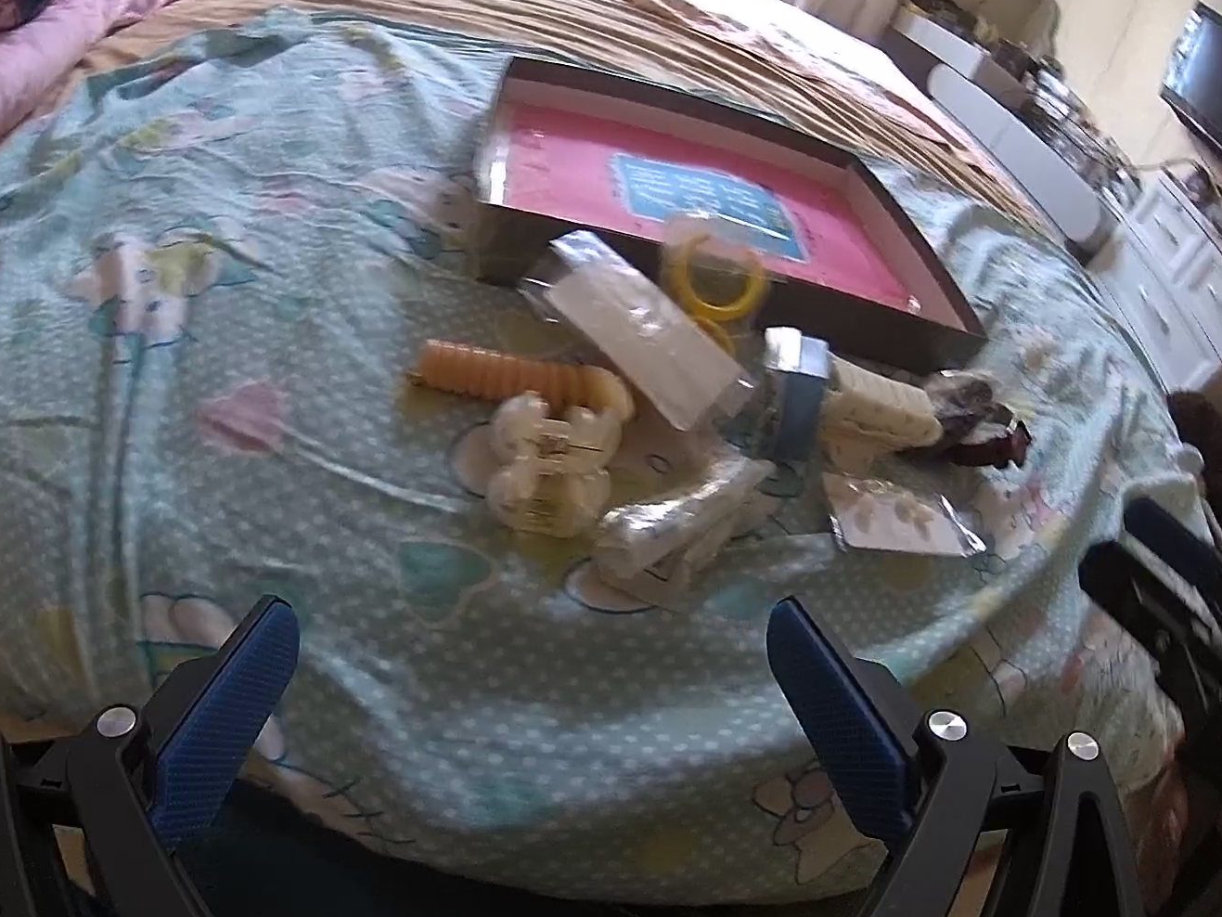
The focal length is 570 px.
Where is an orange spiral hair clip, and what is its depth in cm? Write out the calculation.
Pixel: (455, 368)
Endpoints: (418, 362), (631, 398)
Size in pixels = √((631 − 418)² + (398 − 362)²) = 216 px
Real size ≈ 7.4 cm
Depth = focal length × real size ÷ size in pixels = 570 × 7.4 ÷ 216 = 19.5 cm
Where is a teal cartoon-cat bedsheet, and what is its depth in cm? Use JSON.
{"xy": [135, 414], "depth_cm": 17.4}
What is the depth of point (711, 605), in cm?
17.1
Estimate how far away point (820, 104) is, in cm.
56.5
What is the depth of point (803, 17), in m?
1.130
